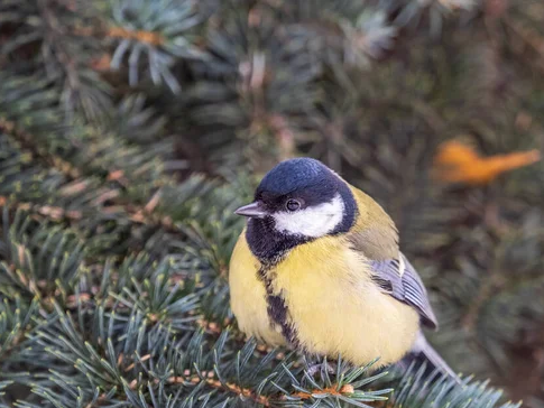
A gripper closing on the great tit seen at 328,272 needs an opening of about 2 inches.
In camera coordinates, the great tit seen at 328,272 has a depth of 13 inches.
